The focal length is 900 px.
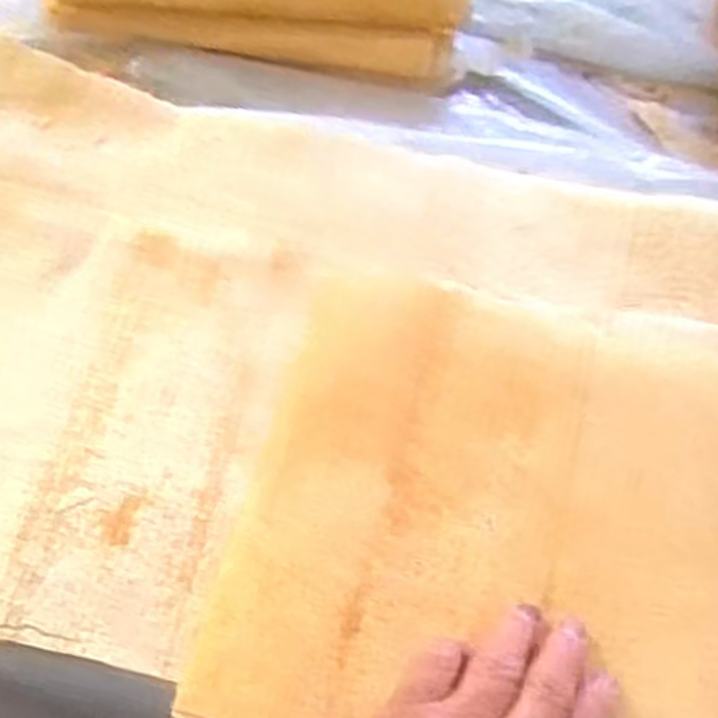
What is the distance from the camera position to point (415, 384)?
0.477 m

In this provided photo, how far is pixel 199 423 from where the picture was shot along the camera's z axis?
1.532 feet

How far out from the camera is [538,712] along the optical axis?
0.358m

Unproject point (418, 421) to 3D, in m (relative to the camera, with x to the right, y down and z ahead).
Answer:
(0.030, 0.033, 0.467)

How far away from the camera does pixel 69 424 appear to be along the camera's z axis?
45.6 cm

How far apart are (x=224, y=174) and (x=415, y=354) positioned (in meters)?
0.178

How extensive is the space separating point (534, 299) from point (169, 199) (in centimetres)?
22.3

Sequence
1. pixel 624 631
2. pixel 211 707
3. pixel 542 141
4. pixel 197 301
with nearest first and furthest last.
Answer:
pixel 211 707 → pixel 624 631 → pixel 197 301 → pixel 542 141

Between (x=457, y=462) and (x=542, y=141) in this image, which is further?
(x=542, y=141)

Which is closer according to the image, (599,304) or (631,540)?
(631,540)

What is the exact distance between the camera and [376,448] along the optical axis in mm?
458

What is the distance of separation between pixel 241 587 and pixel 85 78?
0.355 meters

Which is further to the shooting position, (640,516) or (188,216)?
(188,216)

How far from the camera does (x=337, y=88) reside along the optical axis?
63.9cm

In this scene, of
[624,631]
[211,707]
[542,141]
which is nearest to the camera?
[211,707]

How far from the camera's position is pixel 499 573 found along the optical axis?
0.432 m

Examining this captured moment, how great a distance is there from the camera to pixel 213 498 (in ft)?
1.445

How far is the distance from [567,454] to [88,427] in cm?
24.5

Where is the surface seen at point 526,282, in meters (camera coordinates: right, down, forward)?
(0.092, -0.041, 0.533)

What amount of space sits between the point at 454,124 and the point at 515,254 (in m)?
0.123

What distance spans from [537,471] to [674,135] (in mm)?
320

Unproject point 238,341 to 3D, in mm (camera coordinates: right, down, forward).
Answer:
(-67, -9, 502)

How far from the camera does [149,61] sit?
2.074 ft
